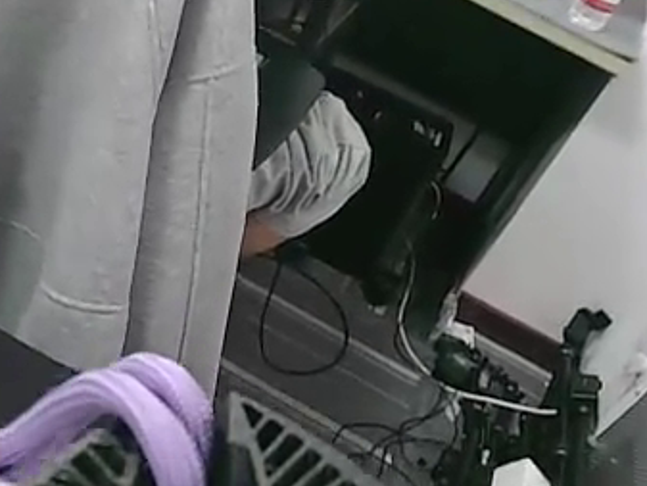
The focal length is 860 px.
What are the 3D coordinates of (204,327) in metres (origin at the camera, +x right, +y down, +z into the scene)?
(-0.105, 0.074, 0.752)

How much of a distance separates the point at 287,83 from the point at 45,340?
0.516m

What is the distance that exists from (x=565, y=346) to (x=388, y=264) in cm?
41.1

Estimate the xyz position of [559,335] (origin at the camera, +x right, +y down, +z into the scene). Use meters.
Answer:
(0.501, 0.196, 1.856)

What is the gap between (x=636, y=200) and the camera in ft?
5.361

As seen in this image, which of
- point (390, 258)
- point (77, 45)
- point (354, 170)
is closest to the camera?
point (77, 45)

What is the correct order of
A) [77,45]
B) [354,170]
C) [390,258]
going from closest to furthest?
[77,45], [354,170], [390,258]

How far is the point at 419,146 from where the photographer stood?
70.29 inches

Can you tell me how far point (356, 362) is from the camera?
1747 millimetres

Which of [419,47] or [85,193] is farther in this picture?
[419,47]

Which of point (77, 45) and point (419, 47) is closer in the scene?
point (77, 45)

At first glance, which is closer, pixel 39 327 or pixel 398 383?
pixel 39 327

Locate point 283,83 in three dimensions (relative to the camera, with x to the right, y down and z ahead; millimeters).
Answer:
(-51, -200, 1091)

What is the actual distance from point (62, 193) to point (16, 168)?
47 millimetres

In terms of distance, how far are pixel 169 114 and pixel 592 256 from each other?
1288 millimetres

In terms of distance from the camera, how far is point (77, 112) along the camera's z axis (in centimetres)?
62.8

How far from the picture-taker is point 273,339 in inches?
67.32

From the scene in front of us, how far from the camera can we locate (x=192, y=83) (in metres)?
0.635

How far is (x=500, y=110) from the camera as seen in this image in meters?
1.740

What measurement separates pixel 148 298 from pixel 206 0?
0.813 feet

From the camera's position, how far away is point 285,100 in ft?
3.555

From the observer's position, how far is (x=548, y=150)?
1.677 metres

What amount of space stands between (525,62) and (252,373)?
779 mm
